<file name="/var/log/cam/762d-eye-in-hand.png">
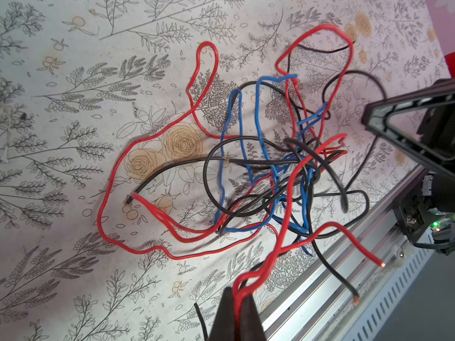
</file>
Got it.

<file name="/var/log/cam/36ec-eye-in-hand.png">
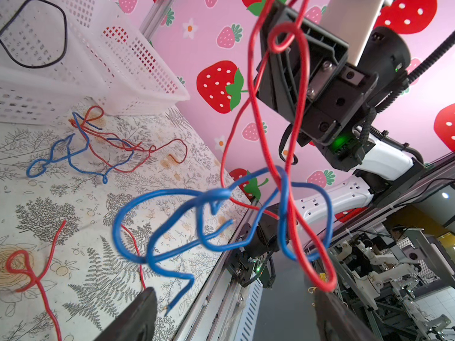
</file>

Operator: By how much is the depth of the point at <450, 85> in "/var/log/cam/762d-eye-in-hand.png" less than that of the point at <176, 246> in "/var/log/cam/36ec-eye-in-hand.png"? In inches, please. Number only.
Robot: 8.8
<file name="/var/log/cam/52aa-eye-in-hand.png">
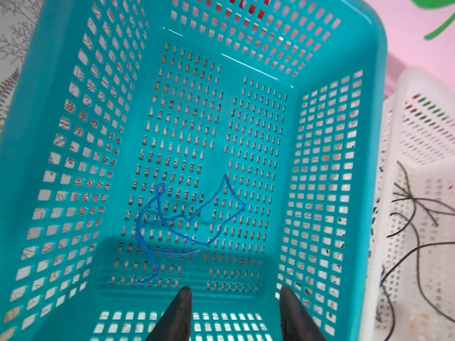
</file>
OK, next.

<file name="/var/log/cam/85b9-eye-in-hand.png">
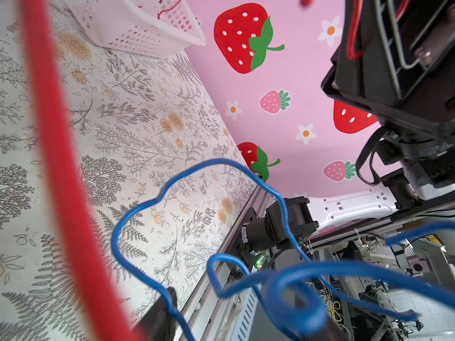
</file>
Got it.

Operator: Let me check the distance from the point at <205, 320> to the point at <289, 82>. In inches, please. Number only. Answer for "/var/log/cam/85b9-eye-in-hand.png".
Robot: 23.7
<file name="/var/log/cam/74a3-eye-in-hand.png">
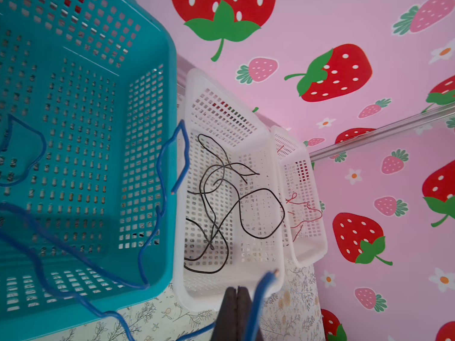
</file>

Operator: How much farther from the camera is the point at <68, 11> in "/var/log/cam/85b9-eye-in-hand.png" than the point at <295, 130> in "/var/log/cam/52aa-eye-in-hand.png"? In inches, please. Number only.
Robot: 2.4
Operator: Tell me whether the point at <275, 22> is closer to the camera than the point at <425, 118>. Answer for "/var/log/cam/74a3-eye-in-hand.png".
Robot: Yes
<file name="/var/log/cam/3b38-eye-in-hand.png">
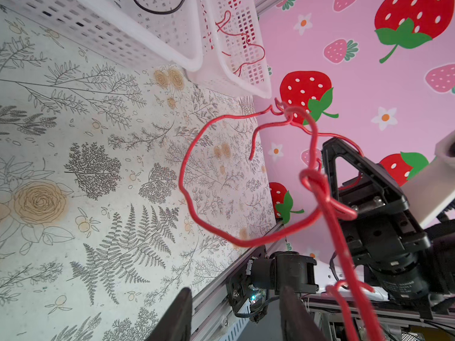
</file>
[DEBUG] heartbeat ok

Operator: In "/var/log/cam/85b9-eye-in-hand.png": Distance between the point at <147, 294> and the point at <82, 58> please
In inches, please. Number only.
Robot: 12.5
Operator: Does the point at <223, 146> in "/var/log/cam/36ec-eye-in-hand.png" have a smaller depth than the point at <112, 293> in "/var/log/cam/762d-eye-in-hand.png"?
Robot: No
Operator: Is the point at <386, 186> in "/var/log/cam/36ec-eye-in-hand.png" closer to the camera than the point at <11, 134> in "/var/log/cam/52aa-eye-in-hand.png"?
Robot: No
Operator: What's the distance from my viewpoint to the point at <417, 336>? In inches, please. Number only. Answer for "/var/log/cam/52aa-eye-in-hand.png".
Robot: 11.3
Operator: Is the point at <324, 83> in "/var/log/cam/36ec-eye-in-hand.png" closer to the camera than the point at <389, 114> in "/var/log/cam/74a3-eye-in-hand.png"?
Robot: Yes
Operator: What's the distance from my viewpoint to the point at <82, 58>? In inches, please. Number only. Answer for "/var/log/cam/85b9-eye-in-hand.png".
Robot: 12.2
